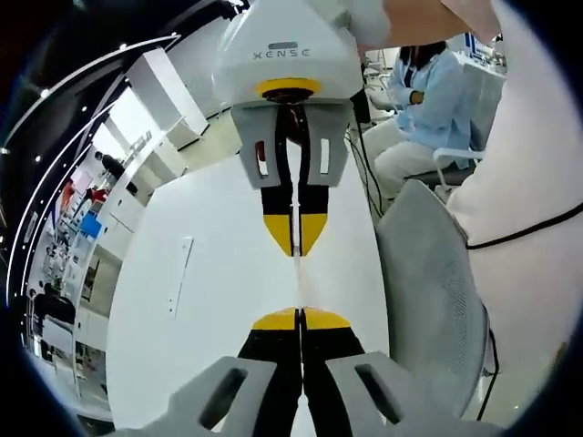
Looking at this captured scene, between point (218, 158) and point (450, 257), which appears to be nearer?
point (450, 257)

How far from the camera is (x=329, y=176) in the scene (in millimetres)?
134

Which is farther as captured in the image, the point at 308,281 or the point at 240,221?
the point at 240,221

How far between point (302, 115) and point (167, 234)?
802mm

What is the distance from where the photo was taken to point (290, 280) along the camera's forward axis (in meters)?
0.420

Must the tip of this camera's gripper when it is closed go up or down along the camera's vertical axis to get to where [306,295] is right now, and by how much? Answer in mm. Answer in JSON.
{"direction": "down", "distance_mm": 111}

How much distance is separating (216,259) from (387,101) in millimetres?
1821

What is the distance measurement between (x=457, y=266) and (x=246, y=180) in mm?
681

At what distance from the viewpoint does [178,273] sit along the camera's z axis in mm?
535

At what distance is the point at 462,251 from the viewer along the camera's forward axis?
0.666 feet

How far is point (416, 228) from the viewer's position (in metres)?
0.299

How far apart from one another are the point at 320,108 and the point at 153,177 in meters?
3.381

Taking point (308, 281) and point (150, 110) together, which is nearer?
point (308, 281)

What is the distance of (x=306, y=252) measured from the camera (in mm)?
167

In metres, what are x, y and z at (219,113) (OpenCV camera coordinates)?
(-1.950, -2.671, 4.069)

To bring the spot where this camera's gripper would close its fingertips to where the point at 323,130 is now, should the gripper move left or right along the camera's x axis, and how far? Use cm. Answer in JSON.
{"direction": "right", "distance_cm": 2.0}

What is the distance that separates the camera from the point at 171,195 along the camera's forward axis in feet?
2.830

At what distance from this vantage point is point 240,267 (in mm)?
481

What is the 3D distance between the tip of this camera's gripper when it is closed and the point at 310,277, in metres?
0.299

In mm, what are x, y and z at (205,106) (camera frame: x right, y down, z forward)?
(-2254, -2755, 3769)

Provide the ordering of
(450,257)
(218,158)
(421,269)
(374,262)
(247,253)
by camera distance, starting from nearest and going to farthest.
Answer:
(450,257) → (421,269) → (374,262) → (247,253) → (218,158)

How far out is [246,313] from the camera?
401 mm

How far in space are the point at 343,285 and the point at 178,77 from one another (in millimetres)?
4668

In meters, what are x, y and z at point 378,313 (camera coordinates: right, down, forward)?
(0.158, 0.183, 0.321)

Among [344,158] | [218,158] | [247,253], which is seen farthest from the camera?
[218,158]

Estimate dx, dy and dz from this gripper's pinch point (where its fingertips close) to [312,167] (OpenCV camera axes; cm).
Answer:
(1.3, -8.7, 0.6)

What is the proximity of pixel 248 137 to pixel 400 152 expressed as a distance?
2.724ft
